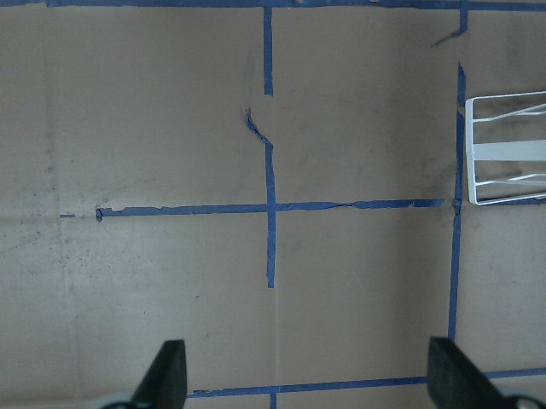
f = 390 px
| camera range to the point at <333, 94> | 0.472 m. |
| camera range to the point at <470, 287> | 0.516 m. |
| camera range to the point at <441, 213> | 0.501 m. |
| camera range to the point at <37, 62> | 0.441 m. |
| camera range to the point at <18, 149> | 0.451 m. |
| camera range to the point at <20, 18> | 0.434 m. |
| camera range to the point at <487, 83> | 0.485 m. |
